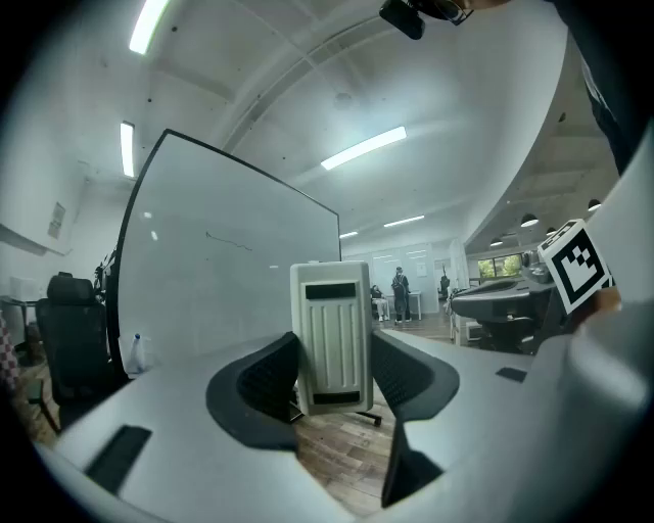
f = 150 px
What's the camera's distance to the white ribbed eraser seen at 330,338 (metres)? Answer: 0.094
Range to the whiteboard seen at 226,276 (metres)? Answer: 0.545
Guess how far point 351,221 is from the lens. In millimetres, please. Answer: 6004
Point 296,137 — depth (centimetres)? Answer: 237.6
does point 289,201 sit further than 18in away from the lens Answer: Yes.
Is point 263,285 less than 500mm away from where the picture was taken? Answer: No.
